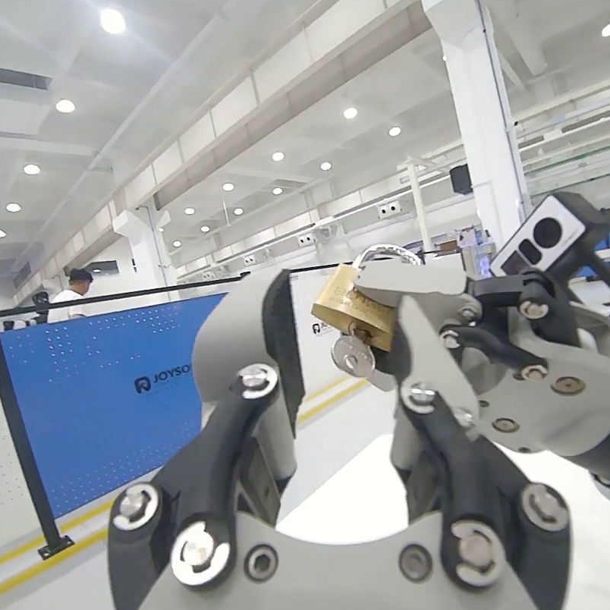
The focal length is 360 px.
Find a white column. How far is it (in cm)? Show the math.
Location: (476, 92)
Edge pixels: (455, 110), (507, 96)
Apparent size = sqrt((507 - 455)^2 + (110 - 96)^2) = 54 px
Physical size: about 85.4 cm
Depth = focal length * physical size / apparent size = 360 * 85.4 / 54 = 569.3 cm
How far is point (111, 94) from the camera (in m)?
6.832
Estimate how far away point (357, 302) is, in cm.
16.0
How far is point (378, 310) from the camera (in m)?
0.160
